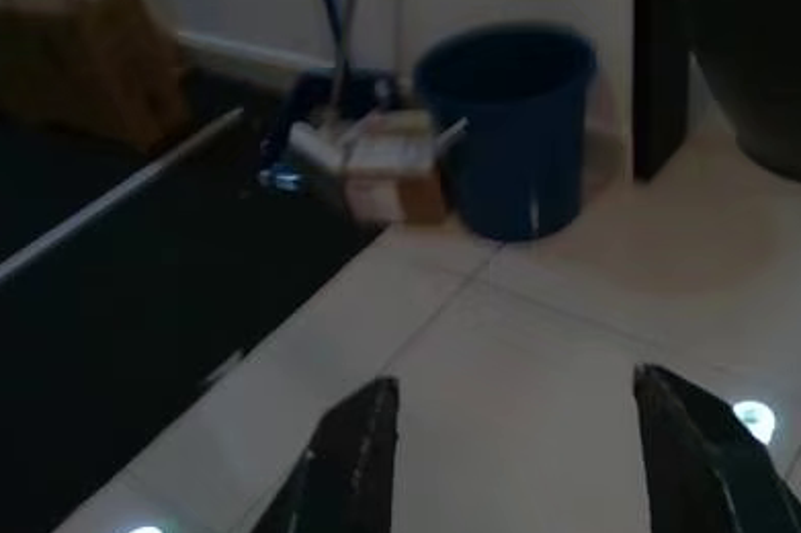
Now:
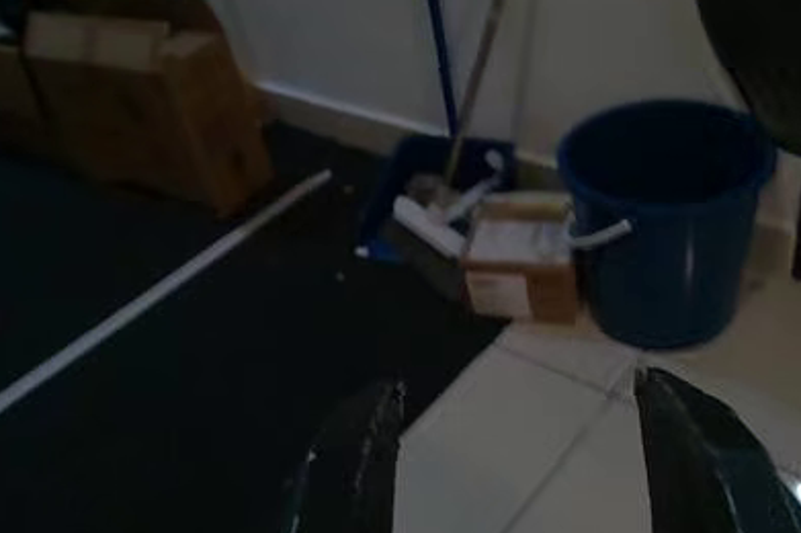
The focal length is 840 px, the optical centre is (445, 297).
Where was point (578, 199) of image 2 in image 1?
[434, 110]
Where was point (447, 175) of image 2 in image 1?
[334, 99]
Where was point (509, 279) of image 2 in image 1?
[382, 185]
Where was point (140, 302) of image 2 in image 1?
[64, 226]
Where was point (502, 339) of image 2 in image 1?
[380, 239]
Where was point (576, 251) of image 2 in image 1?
[437, 158]
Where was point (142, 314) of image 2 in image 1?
[66, 236]
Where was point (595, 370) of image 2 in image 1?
[456, 260]
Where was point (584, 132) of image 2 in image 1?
[441, 52]
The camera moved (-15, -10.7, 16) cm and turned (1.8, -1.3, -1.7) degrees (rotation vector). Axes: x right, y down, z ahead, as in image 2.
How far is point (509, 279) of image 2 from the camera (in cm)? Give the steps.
Match in image 1: (382, 185)
Lens distortion: small
Without the rotation = (382, 185) rotated by (-1.8, 1.3, 1.7) degrees = (404, 210)
Parallax in x = 404 - 509 = -105 px
Pixels from centre = 404 - 445 = -41 px
Depth = (focal length * move right - pixels from centre * move ahead) / parallax = (840 * (-15) - (-41) * 16) / (-105) = (-12600 - (-656)) / (-105) = -11944 / (-105) = 113.8 cm
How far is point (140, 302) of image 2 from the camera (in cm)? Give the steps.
Match in image 1: (64, 226)
Lens distortion: small
Without the rotation = (64, 226) rotated by (-1.8, 1.3, 1.7) degrees = (89, 242)
Parallax in y = 242 - 302 = -60 px
Pixels from centre = 242 - 297 = -55 px
Depth = (focal length * move down - pixels from centre * move ahead) / parallax = (840 * (-10.7) - (-55) * 16) / (-60) = (-8988 - (-880)) / (-60) = -8108 / (-60) = 135.1 cm
